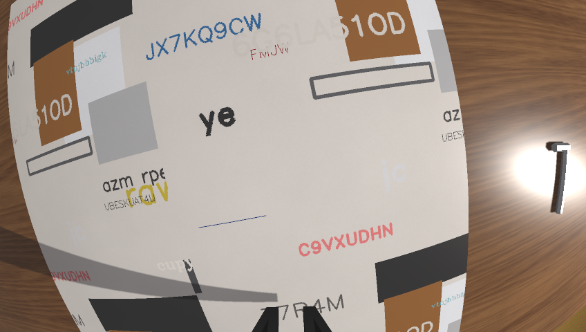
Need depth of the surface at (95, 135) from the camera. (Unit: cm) It's roughly 9.3 centimeters from the lens.
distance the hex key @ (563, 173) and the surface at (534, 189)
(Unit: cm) 2.6 centimeters
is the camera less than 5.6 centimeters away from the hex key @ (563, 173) No.
